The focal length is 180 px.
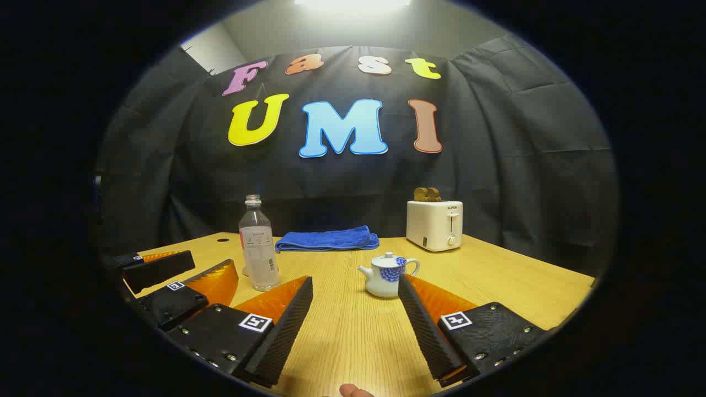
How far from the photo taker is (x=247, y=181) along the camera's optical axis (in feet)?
2.136

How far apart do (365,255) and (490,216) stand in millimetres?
591

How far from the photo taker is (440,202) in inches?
18.62

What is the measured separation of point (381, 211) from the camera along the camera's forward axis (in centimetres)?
68.4

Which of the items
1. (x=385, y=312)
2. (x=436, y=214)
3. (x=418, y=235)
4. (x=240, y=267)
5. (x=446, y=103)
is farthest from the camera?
(x=446, y=103)

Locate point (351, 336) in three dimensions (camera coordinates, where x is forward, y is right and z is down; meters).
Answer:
(0.162, -0.003, 0.191)

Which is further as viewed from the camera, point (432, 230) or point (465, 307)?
point (432, 230)

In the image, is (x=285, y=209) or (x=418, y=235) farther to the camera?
(x=285, y=209)

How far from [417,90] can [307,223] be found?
0.905 metres

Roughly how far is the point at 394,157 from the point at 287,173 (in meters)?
0.434

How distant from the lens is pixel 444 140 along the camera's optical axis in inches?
27.20

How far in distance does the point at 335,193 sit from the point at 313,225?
0.556ft

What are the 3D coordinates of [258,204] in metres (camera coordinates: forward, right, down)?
(0.265, -0.159, 0.004)

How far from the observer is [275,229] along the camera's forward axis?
68.5 cm

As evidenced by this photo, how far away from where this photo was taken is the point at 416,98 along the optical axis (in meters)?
0.680

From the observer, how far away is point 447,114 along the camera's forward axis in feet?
2.254

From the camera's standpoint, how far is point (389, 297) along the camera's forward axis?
0.257m
